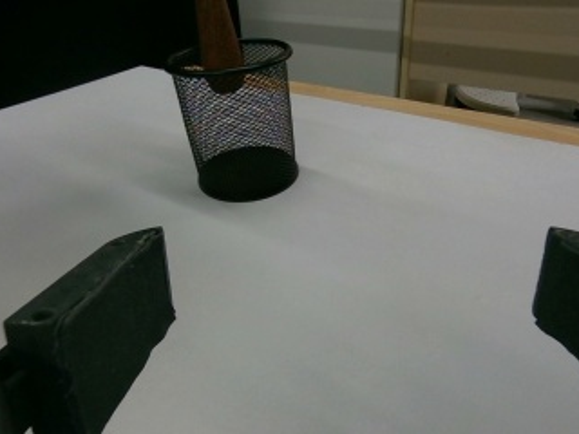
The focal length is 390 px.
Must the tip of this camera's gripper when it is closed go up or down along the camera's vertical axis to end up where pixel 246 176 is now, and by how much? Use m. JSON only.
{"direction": "up", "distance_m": 0.036}

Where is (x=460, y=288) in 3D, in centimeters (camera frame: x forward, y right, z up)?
(21.1, 9.5, -3.9)

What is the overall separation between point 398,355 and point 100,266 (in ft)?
0.49

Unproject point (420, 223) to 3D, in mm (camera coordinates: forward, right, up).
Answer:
(260, 89, -4)

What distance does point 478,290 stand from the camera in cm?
20.9

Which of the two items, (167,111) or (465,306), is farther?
(167,111)

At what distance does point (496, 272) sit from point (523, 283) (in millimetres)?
15

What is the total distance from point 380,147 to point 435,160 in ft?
0.17

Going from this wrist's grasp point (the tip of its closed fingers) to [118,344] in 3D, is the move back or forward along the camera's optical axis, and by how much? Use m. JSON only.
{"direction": "back", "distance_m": 0.041}

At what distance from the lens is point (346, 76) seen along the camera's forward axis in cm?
155.4

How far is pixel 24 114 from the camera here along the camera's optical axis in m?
0.50

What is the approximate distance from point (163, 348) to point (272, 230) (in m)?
0.10

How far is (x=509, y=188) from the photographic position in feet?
0.93

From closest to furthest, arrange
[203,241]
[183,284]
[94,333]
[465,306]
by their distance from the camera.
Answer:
1. [94,333]
2. [465,306]
3. [183,284]
4. [203,241]

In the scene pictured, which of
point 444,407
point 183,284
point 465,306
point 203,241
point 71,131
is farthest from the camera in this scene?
point 71,131

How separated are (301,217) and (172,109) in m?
0.28

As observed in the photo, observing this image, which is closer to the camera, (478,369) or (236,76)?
(478,369)

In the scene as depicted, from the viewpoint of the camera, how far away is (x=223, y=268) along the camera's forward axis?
0.796 feet

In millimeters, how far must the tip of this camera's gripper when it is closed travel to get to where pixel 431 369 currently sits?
101

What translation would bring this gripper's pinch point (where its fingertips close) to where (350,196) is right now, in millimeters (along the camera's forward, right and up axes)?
(183, 30, 22)

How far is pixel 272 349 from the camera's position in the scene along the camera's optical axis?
191mm

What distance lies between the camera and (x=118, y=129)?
439 mm

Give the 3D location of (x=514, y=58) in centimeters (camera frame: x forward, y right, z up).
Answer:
(120.8, 72.4, 50.9)

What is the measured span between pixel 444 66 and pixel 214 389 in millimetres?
1450

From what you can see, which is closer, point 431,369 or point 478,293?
point 431,369

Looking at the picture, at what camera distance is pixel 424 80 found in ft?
4.68

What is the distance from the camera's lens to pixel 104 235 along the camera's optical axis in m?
0.28
